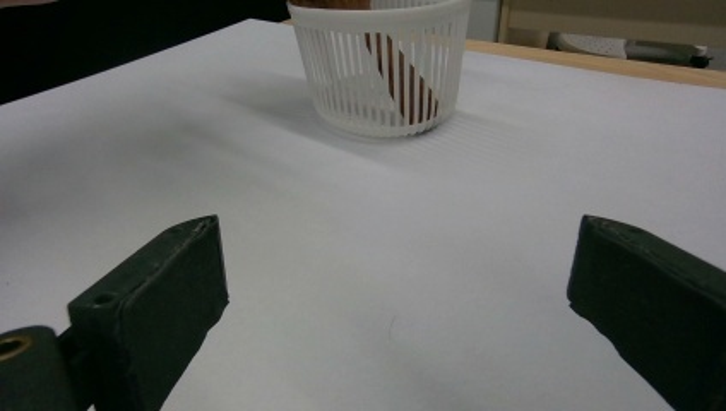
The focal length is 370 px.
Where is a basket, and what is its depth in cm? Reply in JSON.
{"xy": [382, 53], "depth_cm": 24.9}
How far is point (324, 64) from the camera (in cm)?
27.3
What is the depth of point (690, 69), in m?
0.366
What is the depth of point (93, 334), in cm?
5.8
